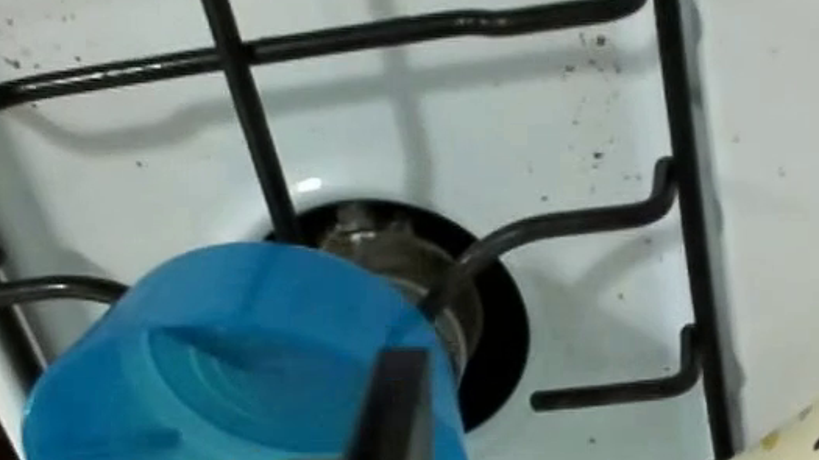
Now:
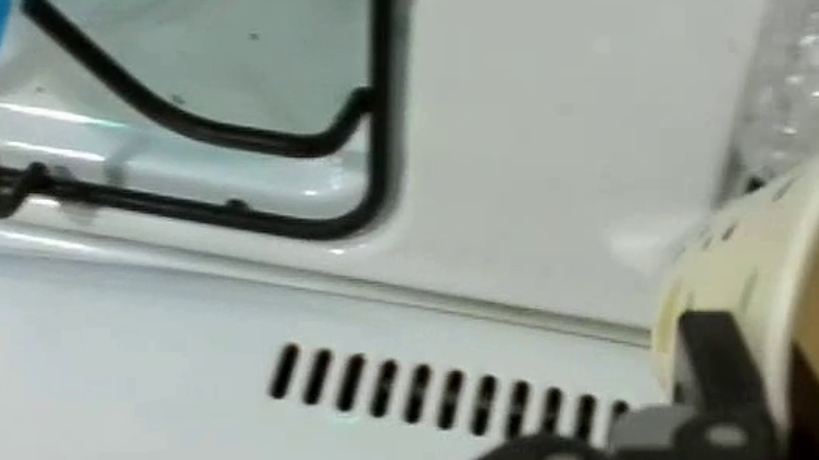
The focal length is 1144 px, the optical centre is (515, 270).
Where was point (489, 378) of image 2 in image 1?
out of view
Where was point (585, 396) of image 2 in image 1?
out of view
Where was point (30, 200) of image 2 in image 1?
out of view
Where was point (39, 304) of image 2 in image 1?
out of view
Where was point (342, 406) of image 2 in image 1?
out of view
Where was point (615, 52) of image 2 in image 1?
out of view
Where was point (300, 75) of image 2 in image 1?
out of view
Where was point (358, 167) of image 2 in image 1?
out of view
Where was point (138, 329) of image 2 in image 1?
out of view
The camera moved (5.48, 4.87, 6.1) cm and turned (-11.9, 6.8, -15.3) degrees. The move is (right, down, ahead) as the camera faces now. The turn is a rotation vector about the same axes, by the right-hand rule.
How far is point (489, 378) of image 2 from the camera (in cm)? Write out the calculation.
In image 1: out of view, so can't triangulate
Depth by eye: about 37.9 cm
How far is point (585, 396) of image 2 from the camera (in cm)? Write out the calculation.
In image 1: out of view, so can't triangulate
Depth by eye: about 37.7 cm
